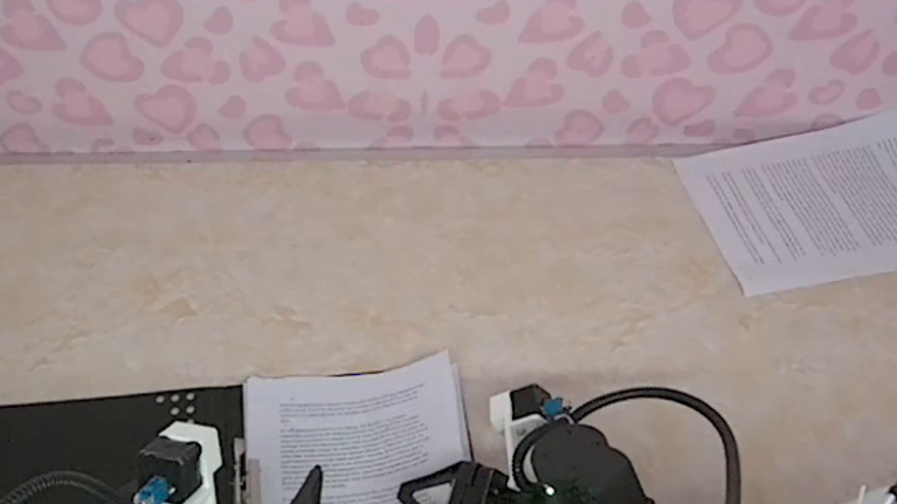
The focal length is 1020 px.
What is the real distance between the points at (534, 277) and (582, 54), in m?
0.264
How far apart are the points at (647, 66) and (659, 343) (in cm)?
33.0
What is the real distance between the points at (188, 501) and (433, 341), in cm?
49.6
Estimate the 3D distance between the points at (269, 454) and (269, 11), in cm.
47.6
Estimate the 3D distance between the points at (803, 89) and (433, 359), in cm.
57.3
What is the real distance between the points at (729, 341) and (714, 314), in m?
0.036
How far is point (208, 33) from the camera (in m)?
1.139
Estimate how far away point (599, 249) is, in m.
1.148
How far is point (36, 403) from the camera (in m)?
1.026
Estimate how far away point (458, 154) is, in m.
1.251
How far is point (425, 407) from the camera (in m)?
1.003
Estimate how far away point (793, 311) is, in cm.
108.8
